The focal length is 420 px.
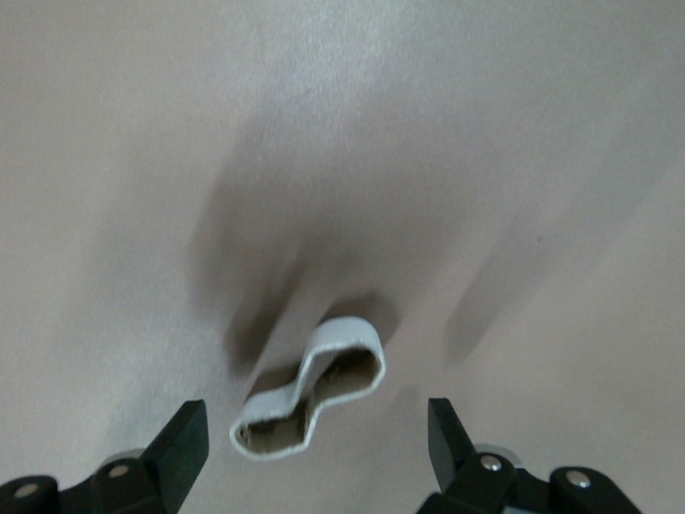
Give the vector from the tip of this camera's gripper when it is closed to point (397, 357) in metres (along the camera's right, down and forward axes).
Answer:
(0.032, -0.020, 0.003)

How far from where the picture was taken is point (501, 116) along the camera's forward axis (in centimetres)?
14.1

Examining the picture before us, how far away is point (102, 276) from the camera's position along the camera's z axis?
0.496ft

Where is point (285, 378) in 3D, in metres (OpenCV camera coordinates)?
(-0.024, 0.049, 0.168)

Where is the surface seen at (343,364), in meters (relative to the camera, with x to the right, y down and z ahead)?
(-0.001, 0.042, 0.164)

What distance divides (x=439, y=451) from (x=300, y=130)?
0.114 m

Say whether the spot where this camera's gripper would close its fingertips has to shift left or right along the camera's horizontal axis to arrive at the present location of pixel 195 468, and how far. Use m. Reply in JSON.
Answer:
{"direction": "left", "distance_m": 0.039}

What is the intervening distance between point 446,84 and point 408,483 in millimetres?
166

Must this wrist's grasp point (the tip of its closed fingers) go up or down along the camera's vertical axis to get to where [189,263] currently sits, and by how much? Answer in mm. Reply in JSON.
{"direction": "up", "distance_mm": 58}

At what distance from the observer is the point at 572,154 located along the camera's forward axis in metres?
0.146

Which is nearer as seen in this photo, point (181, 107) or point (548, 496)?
point (548, 496)

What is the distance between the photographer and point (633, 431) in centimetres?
18.1

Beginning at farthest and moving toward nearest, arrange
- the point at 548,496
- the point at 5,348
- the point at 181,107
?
1. the point at 5,348
2. the point at 181,107
3. the point at 548,496

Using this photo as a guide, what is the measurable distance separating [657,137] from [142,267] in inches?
7.50

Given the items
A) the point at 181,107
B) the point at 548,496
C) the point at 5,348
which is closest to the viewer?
the point at 548,496

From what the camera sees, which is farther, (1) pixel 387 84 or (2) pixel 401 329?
(2) pixel 401 329

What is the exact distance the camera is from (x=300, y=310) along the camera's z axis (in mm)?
159

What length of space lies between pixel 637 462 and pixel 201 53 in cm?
24.4

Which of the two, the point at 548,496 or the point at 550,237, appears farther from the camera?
the point at 550,237

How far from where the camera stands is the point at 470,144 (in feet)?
0.470

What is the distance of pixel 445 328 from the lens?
0.535 feet

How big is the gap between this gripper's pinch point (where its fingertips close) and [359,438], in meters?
0.027

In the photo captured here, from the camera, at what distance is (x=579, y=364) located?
0.556 ft

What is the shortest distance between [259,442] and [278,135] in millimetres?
118

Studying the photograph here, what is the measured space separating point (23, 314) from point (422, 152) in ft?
0.521

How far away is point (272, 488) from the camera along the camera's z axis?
0.597 ft

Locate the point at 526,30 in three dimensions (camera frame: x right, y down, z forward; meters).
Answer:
(0.059, -0.074, 0.134)
